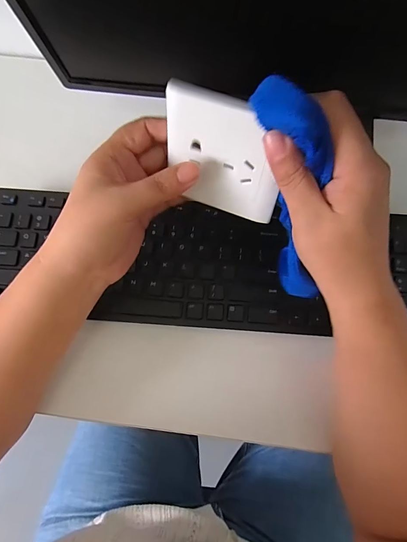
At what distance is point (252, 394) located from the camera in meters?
0.33

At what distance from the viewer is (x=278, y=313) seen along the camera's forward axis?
319mm

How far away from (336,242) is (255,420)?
20.5cm

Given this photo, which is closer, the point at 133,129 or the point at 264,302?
the point at 133,129

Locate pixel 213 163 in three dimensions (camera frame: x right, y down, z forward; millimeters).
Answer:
(7, -75, 236)

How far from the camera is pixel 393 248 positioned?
1.098 feet

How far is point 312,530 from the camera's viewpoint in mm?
434

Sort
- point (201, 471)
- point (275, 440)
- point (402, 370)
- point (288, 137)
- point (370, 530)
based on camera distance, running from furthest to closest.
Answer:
point (201, 471) > point (275, 440) > point (370, 530) > point (402, 370) > point (288, 137)

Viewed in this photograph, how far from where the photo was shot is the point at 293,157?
193mm

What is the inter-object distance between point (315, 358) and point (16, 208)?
0.33 metres

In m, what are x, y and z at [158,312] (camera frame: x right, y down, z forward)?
(-0.043, 0.038, 0.318)

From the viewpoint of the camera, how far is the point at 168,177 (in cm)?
22.6

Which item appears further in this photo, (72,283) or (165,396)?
(165,396)

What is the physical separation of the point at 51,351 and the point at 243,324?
0.540 feet

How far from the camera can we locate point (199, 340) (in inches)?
13.39

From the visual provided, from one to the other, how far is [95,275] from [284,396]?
209mm

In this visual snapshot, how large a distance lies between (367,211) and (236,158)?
8.8cm

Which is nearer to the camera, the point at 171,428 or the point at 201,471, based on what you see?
the point at 171,428

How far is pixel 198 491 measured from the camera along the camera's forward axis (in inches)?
21.54

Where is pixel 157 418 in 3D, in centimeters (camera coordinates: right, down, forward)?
(-4.3, 13.8, 31.9)

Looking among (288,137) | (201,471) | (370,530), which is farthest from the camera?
(201,471)

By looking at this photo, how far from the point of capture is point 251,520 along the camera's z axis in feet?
1.57

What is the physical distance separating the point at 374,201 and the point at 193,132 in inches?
4.71
